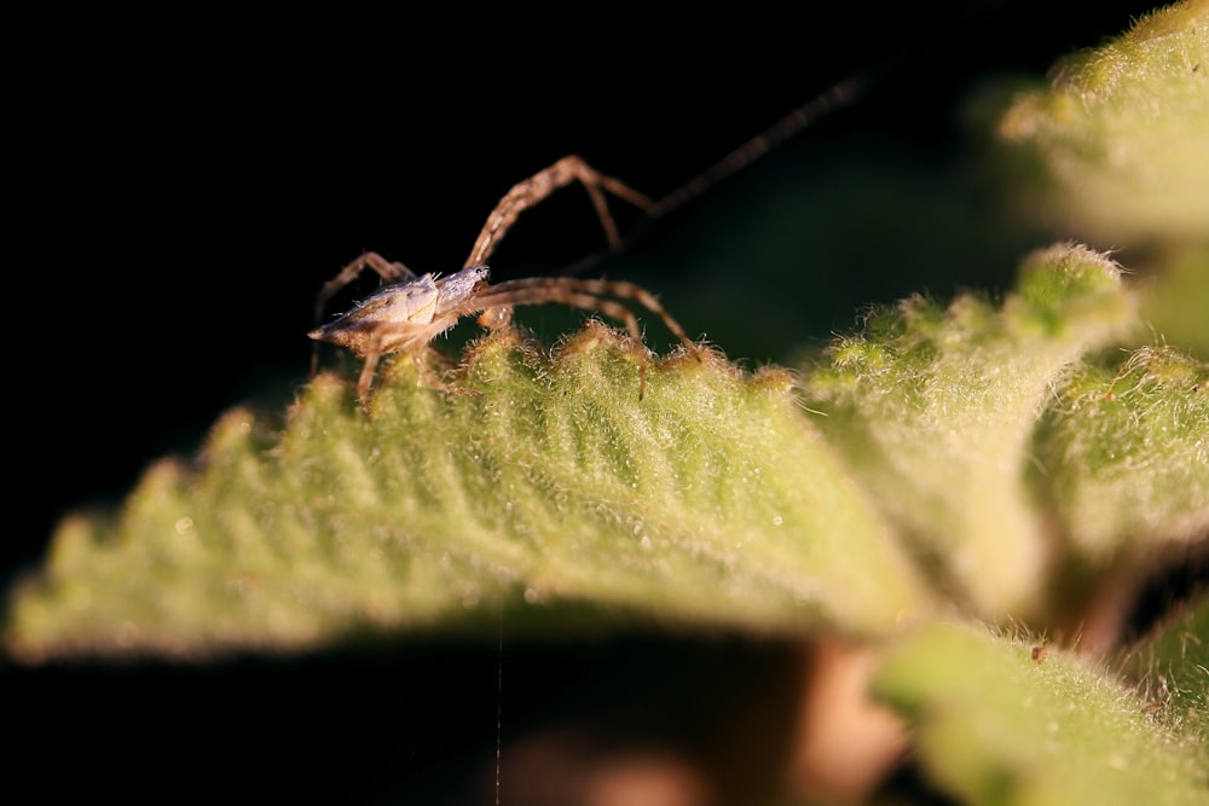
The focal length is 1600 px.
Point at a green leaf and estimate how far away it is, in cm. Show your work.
Location: (969, 416)
Endpoints: (921, 550), (1037, 253)
Size in pixels = √((1037 - 921)² + (550 - 253)²) = 319 px
Actual size ≈ 1.2 cm
Distance from the camera = focal length · actual size / size in pixels = 1600 · 1.2 / 319 = 6.0 cm
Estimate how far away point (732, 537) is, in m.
0.06
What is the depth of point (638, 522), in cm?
6.1
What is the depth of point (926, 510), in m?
0.07
